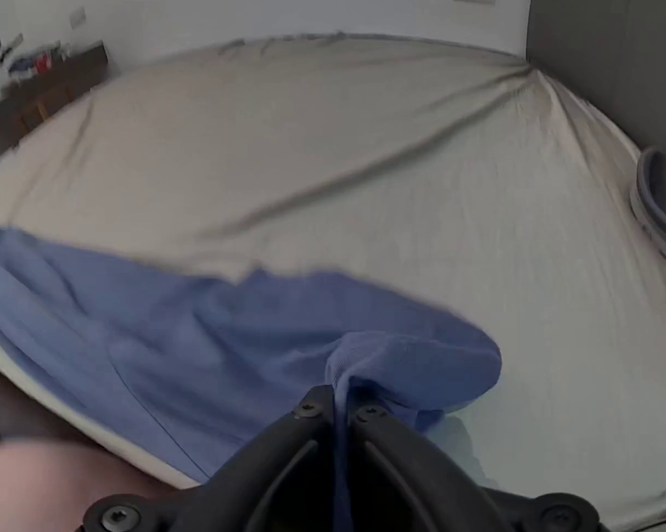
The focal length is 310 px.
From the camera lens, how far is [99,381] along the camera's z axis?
0.569 ft

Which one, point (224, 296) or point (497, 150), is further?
point (497, 150)

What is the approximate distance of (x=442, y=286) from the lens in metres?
0.233

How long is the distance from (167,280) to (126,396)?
0.352 feet

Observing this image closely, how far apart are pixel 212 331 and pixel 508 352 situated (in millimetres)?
207

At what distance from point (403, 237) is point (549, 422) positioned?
0.189m

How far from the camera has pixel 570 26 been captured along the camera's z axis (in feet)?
1.789

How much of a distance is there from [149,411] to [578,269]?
1.180ft

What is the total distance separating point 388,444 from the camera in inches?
2.71

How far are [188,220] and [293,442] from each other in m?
0.293

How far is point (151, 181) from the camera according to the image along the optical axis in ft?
1.232

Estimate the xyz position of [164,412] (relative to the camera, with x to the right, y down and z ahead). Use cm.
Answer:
(-10.5, 9.2, 16.3)

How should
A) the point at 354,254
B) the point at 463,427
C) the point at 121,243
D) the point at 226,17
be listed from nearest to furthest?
the point at 463,427, the point at 354,254, the point at 121,243, the point at 226,17

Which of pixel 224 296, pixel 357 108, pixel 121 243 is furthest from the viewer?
pixel 357 108

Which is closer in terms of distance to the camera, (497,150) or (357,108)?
(497,150)

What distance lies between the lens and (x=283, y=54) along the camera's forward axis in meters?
0.844

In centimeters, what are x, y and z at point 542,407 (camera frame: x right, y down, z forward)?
(13.7, 9.5, 16.1)

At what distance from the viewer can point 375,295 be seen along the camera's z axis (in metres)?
0.221

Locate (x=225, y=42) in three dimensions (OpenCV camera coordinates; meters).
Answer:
(-0.523, -1.069, 1.191)

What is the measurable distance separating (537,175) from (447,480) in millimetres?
392

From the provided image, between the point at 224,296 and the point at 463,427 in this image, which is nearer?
the point at 463,427

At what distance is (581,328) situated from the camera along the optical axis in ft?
0.631

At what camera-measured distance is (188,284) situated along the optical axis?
0.789 ft
